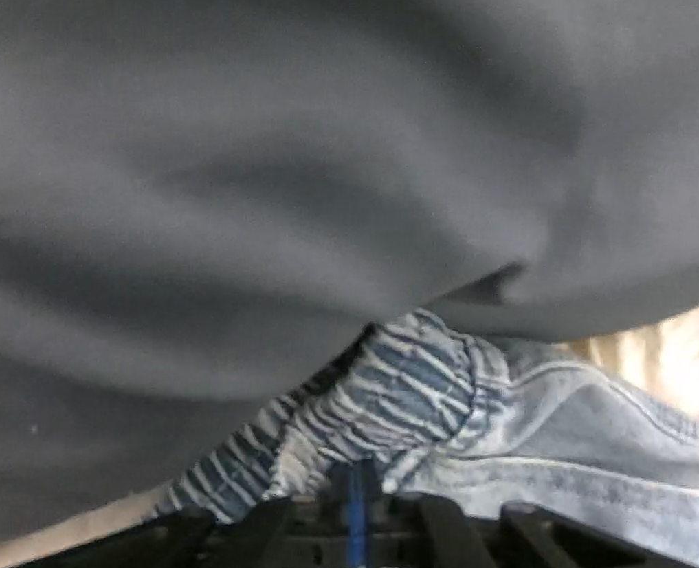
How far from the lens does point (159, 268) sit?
78mm

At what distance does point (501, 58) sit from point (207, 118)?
0.163 ft

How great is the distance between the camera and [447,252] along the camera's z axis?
0.108 m

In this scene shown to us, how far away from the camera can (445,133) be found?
3.51 inches

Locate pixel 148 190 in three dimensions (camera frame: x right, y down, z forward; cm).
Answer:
(-2.9, -1.4, 7.0)

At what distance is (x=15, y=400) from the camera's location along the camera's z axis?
7.9 centimetres

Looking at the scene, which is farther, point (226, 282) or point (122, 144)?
point (226, 282)

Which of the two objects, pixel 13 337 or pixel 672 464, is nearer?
pixel 13 337

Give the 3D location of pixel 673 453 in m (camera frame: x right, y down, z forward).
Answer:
(0.111, 0.053, 0.142)

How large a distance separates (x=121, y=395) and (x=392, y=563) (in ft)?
0.211

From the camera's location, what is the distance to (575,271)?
12.9cm

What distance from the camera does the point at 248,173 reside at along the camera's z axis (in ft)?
0.253

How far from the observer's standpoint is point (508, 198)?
10.6cm

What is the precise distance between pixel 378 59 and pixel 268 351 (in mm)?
63

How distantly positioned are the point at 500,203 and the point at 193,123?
0.217 feet

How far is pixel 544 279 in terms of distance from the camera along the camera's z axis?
13.0 cm

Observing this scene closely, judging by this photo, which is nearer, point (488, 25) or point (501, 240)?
point (488, 25)
